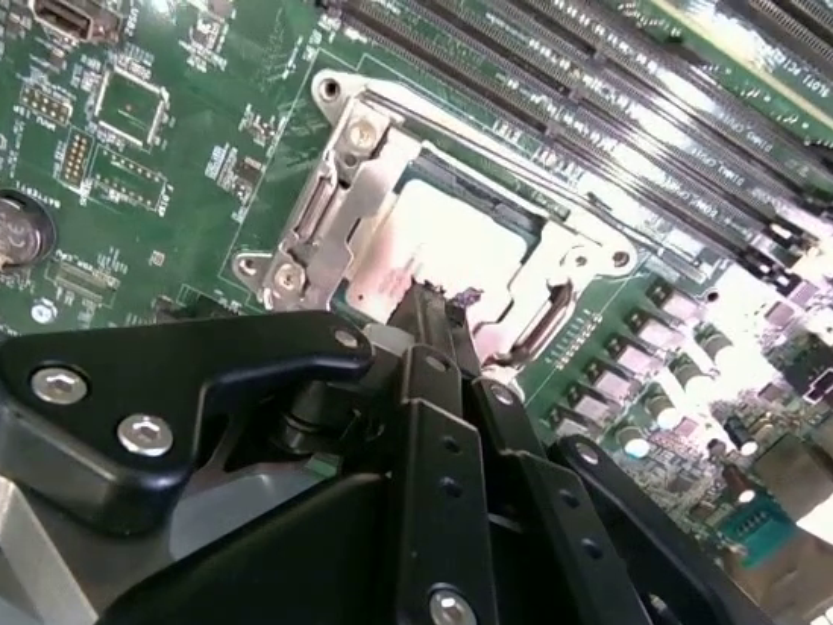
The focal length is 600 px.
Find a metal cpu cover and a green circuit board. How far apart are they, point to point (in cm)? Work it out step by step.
Metal cpu cover: pixel (372, 228), depth ~ 16.6 cm
Green circuit board: pixel (166, 143), depth ~ 16.3 cm
Offset in the image plane ~ 6.1 cm
Depth offset = 16.6 - 16.3 = 0.3 cm
Total distance = sqrt(offset in the image plane**2 + depth offset**2) = sqrt(6.1**2 + 0.3**2) = 6.1 cm
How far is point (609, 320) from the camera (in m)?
0.184
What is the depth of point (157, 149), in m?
0.164
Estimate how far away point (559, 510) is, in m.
0.088
